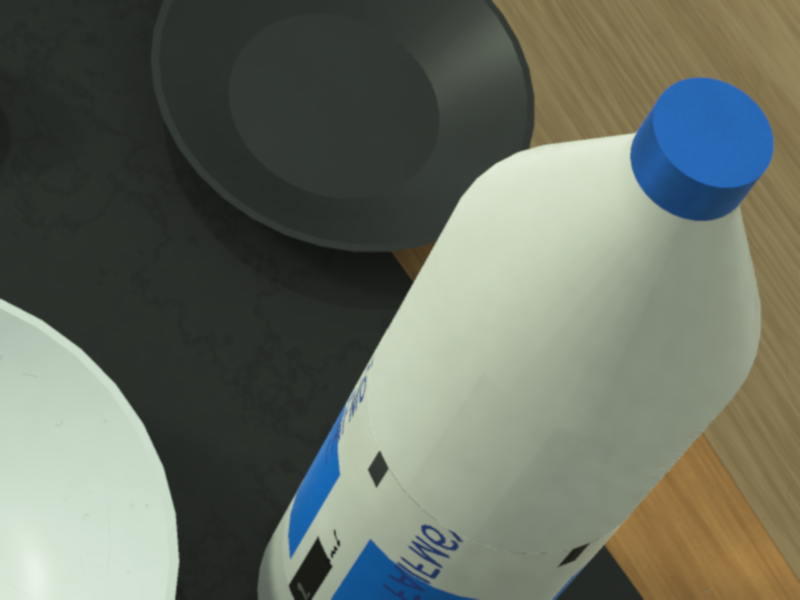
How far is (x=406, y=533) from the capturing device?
683mm

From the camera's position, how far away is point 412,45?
3.044 feet

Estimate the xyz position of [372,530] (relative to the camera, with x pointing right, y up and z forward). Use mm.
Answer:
(-8, -67, 698)

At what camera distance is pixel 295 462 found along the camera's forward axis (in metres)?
0.838

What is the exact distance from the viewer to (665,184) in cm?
55.6

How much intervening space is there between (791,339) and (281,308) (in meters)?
0.926

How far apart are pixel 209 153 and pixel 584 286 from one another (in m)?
0.311

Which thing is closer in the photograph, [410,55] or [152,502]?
[152,502]

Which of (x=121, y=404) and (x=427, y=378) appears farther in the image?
(x=121, y=404)

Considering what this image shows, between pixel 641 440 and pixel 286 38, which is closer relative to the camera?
pixel 641 440

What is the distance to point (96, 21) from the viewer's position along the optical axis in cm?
90.2

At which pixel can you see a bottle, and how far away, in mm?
(541, 366), 595 mm

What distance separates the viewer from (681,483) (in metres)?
0.877

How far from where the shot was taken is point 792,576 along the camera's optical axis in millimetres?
871

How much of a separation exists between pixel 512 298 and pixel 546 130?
1.176m

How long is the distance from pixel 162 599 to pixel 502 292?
0.664 feet

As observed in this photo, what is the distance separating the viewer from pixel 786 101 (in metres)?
1.833

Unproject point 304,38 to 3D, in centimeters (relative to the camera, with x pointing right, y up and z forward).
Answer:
(-3.7, 10.0, 91.8)
